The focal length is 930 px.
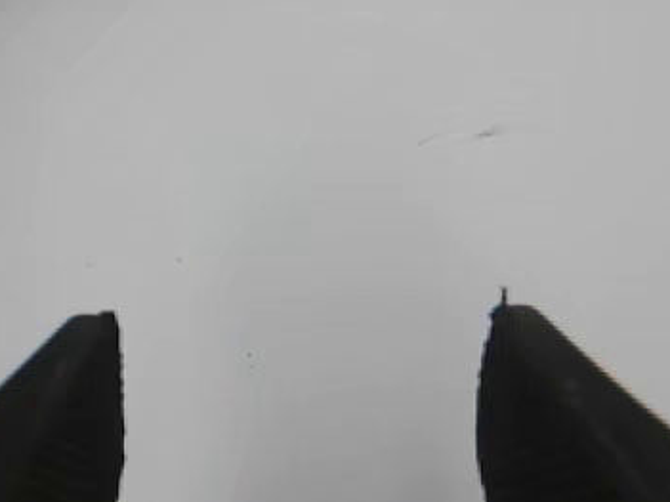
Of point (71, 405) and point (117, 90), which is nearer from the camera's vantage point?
point (71, 405)

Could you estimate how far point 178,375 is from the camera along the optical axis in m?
0.341

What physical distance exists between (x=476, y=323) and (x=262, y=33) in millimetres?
163

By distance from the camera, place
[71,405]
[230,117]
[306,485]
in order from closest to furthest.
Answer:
1. [71,405]
2. [306,485]
3. [230,117]

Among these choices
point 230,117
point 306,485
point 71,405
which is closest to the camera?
point 71,405

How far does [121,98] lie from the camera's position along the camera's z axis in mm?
396

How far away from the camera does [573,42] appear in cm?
42.0

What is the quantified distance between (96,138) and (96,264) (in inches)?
2.30

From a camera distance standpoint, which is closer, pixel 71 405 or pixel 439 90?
pixel 71 405

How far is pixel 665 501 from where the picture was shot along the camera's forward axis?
0.260 feet

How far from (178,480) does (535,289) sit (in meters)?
0.150

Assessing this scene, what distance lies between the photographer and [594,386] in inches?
3.87

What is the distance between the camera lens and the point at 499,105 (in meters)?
0.402

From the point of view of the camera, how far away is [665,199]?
0.384m

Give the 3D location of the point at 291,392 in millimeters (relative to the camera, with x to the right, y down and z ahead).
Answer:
(-16, 51, 340)

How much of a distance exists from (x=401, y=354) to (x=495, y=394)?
235mm

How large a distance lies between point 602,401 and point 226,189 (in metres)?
0.293

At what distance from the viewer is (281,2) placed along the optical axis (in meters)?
0.424

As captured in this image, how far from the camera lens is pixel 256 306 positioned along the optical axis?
0.354 m

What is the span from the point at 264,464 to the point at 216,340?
4.9 cm

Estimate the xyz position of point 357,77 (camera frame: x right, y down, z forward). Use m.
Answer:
(0.010, -0.076, 0.406)

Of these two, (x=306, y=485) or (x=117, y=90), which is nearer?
(x=306, y=485)

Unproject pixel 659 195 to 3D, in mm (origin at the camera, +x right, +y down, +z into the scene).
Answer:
(132, -23, 385)
